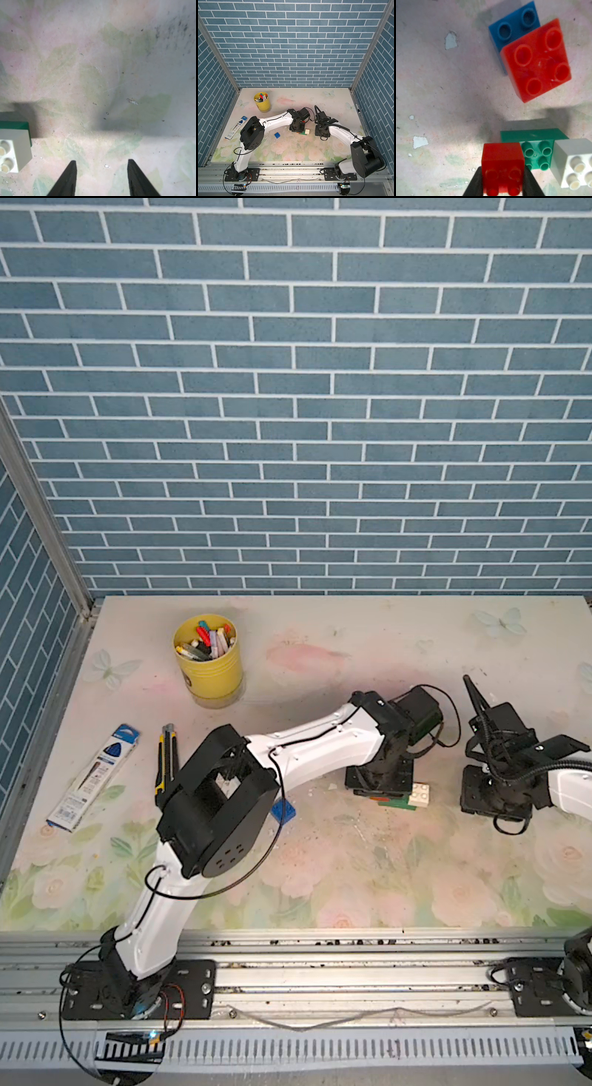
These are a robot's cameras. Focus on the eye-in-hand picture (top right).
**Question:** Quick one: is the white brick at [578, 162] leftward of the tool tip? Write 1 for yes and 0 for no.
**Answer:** 0

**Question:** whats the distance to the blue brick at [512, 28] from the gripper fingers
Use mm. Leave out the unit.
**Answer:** 98

